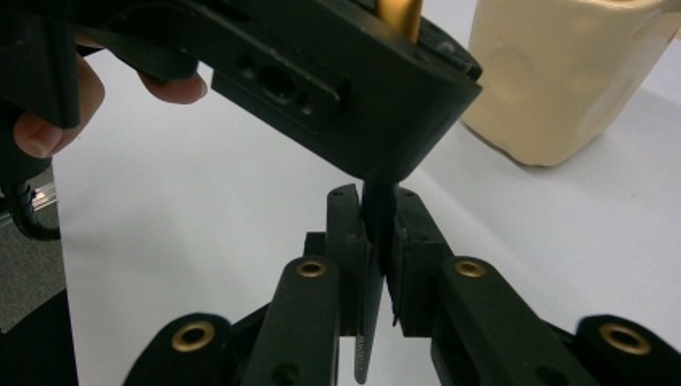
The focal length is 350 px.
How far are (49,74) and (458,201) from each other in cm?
20.7

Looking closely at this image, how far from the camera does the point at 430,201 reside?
0.229m

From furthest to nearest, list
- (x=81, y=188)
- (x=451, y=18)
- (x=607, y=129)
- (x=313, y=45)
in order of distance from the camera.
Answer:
1. (x=451, y=18)
2. (x=81, y=188)
3. (x=607, y=129)
4. (x=313, y=45)

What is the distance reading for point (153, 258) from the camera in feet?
0.752

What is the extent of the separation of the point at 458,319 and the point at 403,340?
129 millimetres

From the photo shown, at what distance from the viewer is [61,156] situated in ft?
0.986

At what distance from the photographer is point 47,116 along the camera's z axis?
0.094m

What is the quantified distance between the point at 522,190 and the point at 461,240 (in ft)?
0.182

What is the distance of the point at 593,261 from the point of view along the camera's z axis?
0.630 ft

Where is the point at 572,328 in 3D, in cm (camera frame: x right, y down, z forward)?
(11.6, 6.8, 17.3)

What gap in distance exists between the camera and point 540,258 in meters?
0.197

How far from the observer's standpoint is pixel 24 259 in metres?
1.112

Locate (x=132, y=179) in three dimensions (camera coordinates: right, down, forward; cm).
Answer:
(-16.5, -1.1, 27.4)

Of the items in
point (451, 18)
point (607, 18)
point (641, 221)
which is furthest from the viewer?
point (451, 18)

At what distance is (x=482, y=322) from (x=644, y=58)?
196mm

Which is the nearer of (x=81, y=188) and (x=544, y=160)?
(x=544, y=160)

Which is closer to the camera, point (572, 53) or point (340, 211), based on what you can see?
point (340, 211)

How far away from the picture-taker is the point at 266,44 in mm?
71

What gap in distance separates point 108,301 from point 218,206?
8.8 centimetres

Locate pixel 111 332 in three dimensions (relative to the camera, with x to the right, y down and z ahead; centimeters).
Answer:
(-13.4, 8.2, 20.2)

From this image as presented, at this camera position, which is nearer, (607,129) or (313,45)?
(313,45)

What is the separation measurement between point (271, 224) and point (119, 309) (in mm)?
104

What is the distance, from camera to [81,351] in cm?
19.8
